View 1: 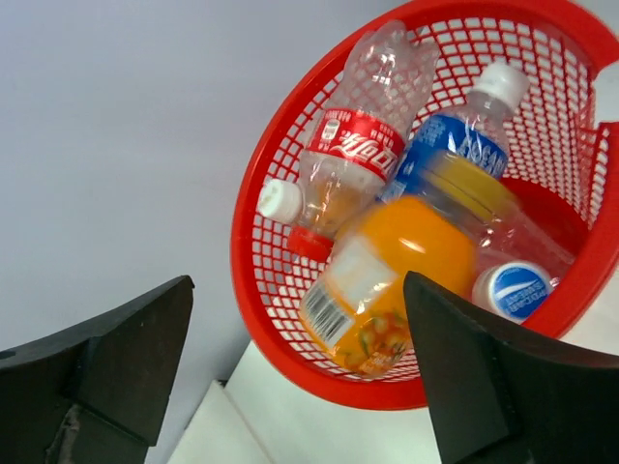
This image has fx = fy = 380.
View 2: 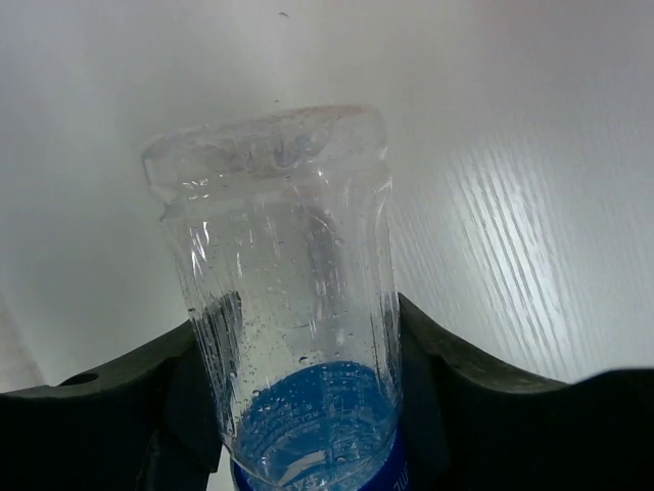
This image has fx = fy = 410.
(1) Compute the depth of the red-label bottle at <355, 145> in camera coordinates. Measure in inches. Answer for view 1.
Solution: It's 9 inches away.
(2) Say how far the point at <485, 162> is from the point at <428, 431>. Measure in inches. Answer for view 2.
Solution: Roughly 6 inches.
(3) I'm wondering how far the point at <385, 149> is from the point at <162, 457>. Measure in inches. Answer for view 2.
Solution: Approximately 6 inches.
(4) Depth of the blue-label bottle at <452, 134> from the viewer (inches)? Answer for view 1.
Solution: 8 inches from the camera.
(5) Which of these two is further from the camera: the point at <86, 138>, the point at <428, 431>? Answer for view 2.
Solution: the point at <86, 138>
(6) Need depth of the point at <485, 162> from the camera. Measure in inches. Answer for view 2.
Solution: Looks like 8 inches.
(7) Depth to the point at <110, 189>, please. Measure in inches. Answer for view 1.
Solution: Roughly 16 inches.
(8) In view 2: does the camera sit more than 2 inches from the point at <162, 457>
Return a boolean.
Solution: True
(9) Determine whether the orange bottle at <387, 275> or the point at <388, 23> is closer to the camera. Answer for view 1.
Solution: Closer: the orange bottle at <387, 275>
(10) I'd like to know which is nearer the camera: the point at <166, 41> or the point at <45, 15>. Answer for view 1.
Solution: Going with the point at <45, 15>.
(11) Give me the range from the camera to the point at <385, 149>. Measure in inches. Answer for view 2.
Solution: Looks like 8 inches.
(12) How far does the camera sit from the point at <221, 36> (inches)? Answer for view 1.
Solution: Approximately 16 inches.
